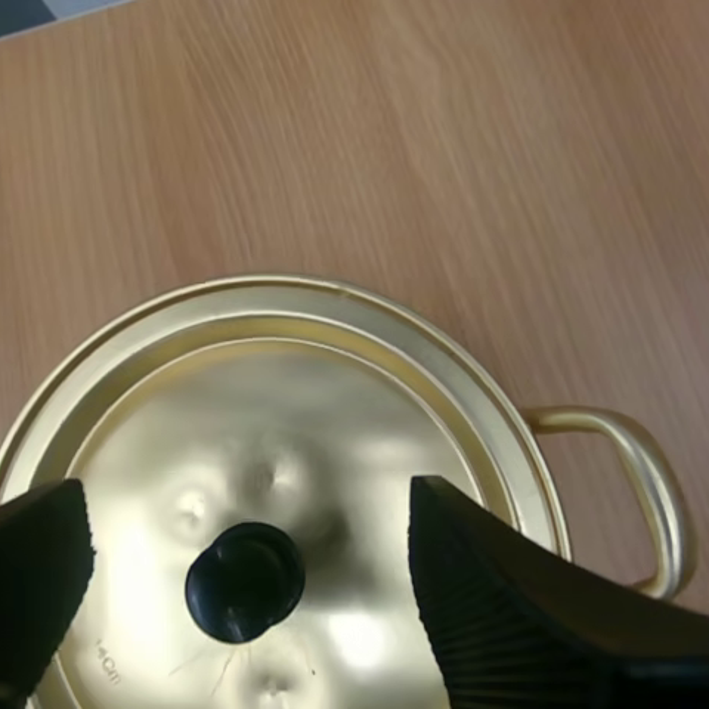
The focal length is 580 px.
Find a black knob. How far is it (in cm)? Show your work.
Pixel: (244, 581)
Edges: (200, 628), (290, 539)
Size in the image = √((290 − 200)² + (628 − 539)²) = 127 px
Actual size ≈ 3.2 cm
Distance from the camera = focal length × actual size ÷ size in the image = 580 × 3.2 ÷ 127 = 14.6 cm
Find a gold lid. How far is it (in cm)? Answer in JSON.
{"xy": [272, 421], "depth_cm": 18.0}
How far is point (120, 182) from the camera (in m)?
0.28
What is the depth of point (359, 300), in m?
0.17
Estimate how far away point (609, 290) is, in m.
0.24
